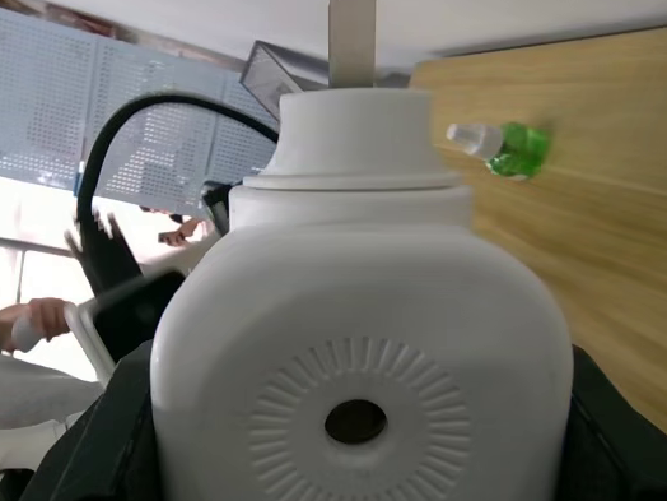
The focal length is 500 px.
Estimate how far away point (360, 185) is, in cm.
6.5
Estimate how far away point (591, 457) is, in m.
0.063
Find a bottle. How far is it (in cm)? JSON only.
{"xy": [513, 149], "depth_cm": 42.1}
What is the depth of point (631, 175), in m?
0.339
